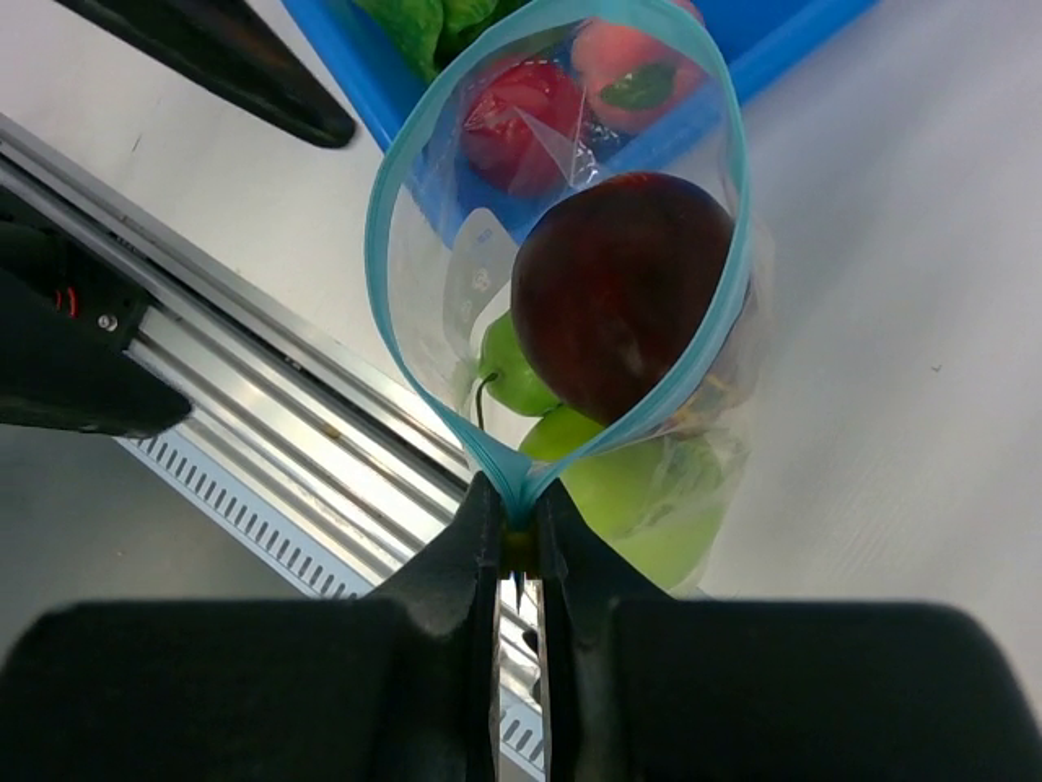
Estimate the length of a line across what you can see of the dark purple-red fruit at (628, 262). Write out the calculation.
Actual size ~ 7.1 cm
Edges: (542, 379), (689, 182)
Size in pixels = sqrt((689 - 542)**2 + (379 - 182)**2) = 246 px
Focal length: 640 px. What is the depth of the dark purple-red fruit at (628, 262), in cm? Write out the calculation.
Depth = focal length * actual size / size in pixels = 640 * 7.1 / 246 = 18.5 cm
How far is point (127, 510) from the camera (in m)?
0.516
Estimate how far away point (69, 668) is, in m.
0.032
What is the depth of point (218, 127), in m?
0.485
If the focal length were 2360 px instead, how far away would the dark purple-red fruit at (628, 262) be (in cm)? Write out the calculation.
Depth = focal length * actual size / size in pixels = 2360 * 7.1 / 246 = 68.1 cm
